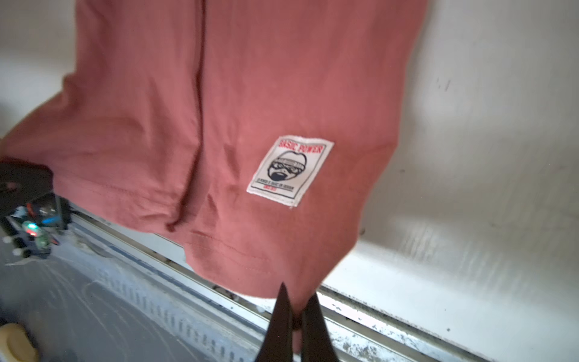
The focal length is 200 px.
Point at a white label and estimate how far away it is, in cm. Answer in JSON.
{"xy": [288, 170], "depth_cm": 11.5}
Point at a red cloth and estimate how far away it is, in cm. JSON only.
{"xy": [226, 76], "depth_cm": 13.0}
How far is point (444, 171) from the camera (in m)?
0.109
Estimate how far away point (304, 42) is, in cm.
11.1
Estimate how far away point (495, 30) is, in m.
0.091
